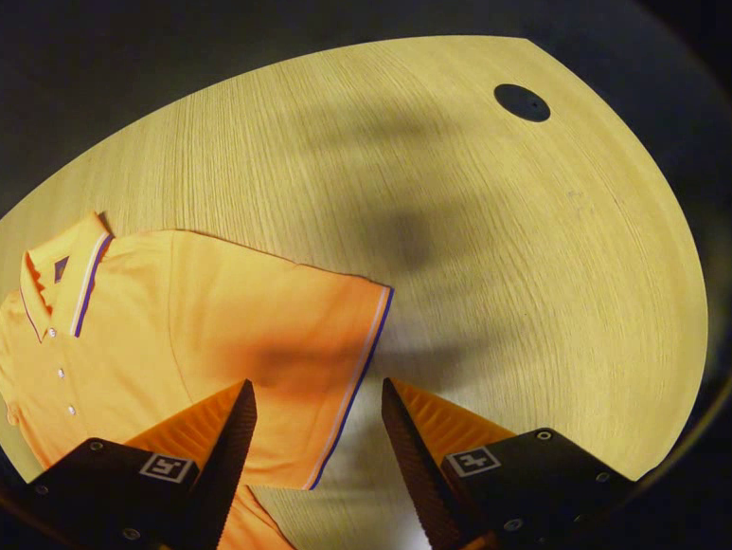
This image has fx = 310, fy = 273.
Measured in 3D, the distance from the point at (104, 91) to the point at (274, 174) is 8.8 in.
The camera sees the point at (80, 123) at a depth of 6.9 in.
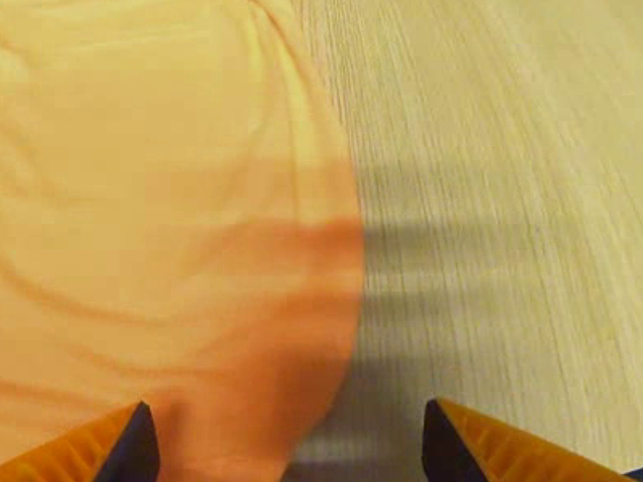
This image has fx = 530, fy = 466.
Measured in 3D, the distance from the point at (66, 299) to the point at (558, 292) is 8.6 in.
The camera sees the point at (356, 157) at a depth of 9.9 in.
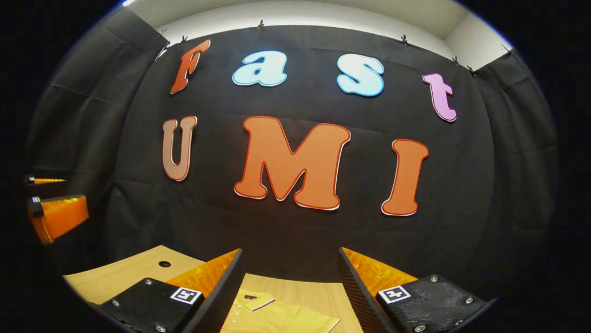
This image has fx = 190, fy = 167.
Measured in 3D, the distance from the point at (403, 153) to the point at (431, 197) is 9.0 in.
The camera sees the point at (261, 264) at a depth of 23.3 in.
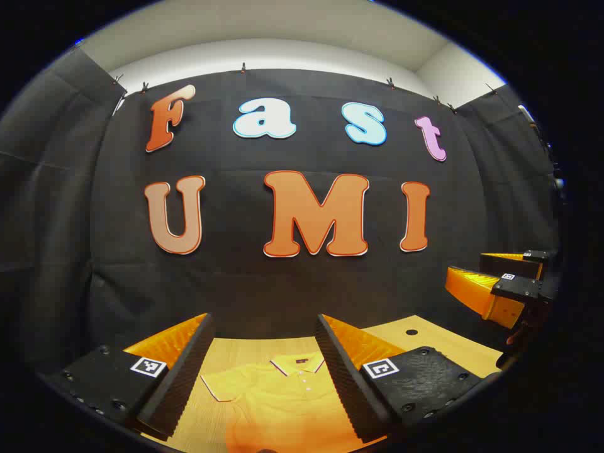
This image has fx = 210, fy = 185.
Measured in 3D, the distance from the point at (378, 158) to the point at (172, 180) is 30.5 in.
The camera sees the point at (375, 288) at a depth of 28.2 in.
